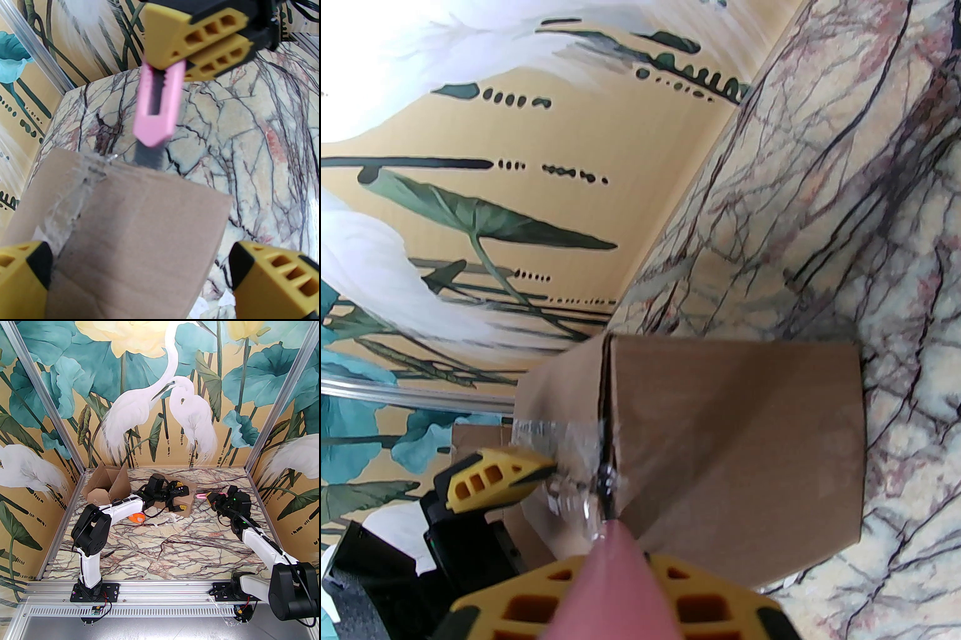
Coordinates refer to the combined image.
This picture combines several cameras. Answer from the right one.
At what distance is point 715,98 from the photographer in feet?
1.332

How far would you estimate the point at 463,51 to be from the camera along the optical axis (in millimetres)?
315

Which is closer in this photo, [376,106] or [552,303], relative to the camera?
[376,106]

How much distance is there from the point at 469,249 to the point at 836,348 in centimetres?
48.1

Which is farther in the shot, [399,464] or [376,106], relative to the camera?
[399,464]

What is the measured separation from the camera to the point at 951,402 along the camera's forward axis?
0.563ft

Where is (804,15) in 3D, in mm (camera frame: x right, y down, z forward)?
(159, -288, 288)

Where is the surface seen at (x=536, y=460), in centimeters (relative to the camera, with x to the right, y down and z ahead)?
(-5.4, 7.2, 20.3)

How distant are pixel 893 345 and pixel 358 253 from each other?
2.070ft

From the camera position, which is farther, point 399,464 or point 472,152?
point 399,464

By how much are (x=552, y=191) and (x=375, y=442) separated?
68.9 centimetres

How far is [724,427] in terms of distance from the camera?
6.85 inches

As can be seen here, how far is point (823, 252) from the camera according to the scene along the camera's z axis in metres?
0.279

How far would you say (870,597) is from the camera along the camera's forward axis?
0.601ft

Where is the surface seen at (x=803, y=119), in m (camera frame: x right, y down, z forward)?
(0.137, -0.167, 0.299)

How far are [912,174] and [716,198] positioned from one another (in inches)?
9.24

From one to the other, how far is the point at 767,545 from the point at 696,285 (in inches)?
11.78

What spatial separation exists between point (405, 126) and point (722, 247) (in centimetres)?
36.4

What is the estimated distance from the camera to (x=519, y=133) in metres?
0.409

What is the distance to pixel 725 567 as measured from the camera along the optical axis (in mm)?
164

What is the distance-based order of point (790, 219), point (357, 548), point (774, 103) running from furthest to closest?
point (774, 103) > point (790, 219) > point (357, 548)

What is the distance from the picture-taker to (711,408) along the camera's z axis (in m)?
0.173

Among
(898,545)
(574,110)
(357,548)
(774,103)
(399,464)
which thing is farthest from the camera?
(399,464)
